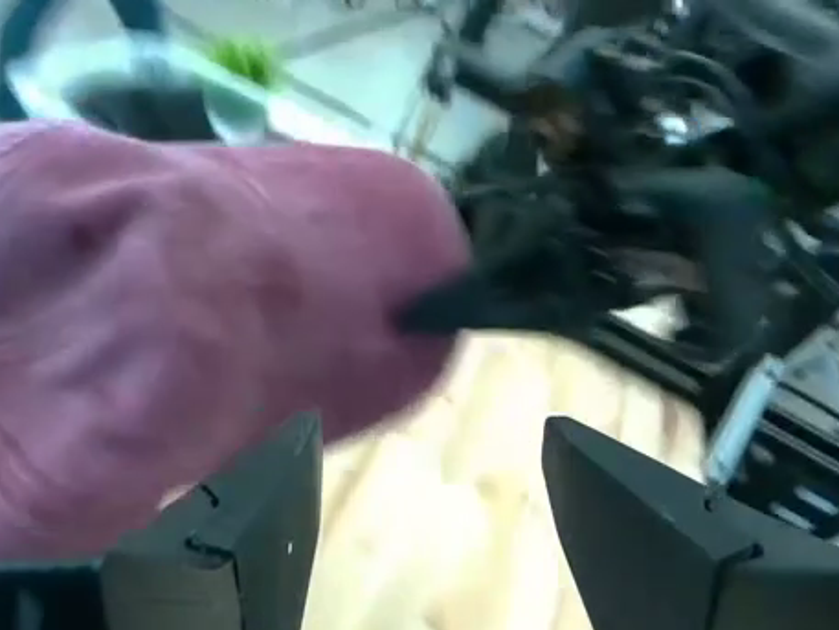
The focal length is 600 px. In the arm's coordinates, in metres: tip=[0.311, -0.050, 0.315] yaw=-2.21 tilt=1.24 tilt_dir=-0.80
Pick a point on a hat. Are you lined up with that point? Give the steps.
Hat: pixel (144, 291)
Where the gripper would land, going straight down: below the image
Error right in the image ≈ -0.069 m
Error up in the image ≈ 0.081 m
Image right, in the arm's axes = (cos(yaw), sin(yaw)) = (cos(-2.21), sin(-2.21)) = (-0.597, -0.803)
Image up, in the arm's axes = (-sin(yaw), cos(yaw)) = (0.803, -0.597)
Move = error right · image right + error up · image up = -0.069 · (-0.597, -0.803) + 0.081 · (0.803, -0.597) = (0.106, 0.007) m
New position = tip + move = (0.311, -0.050) + (0.106, 0.007) = (0.417, -0.043) m
Length of the move = √(0.106² + 0.007²) = 0.106 m
Lined up (within 0.02 m)? 0.106 ≥ 0.02, so no
